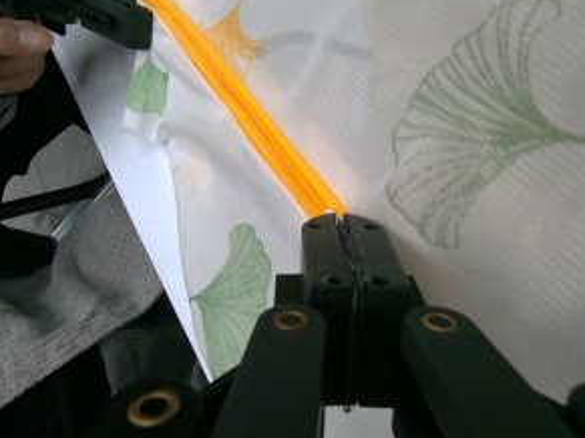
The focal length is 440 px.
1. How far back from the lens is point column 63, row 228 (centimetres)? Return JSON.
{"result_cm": 141.2}
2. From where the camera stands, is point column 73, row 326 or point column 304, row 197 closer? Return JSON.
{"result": "point column 304, row 197"}
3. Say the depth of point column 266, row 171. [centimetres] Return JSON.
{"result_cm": 17.7}
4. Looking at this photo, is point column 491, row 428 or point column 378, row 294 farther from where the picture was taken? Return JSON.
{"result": "point column 378, row 294"}
